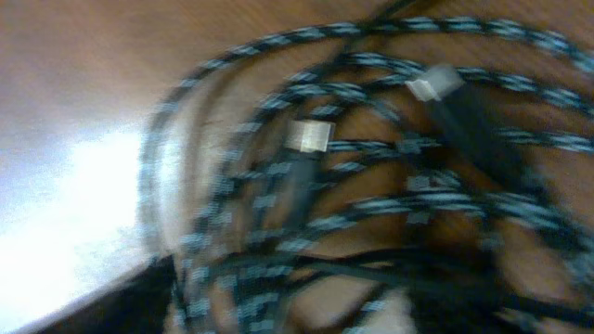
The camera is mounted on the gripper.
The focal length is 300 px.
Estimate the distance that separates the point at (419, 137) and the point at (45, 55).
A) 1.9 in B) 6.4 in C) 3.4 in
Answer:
B
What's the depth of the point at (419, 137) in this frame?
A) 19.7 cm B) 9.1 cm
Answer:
B
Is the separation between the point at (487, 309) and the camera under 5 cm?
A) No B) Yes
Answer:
A
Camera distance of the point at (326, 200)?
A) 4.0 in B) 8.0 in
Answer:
A
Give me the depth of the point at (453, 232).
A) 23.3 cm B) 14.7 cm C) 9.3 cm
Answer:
C
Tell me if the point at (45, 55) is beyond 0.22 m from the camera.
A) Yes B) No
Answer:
B
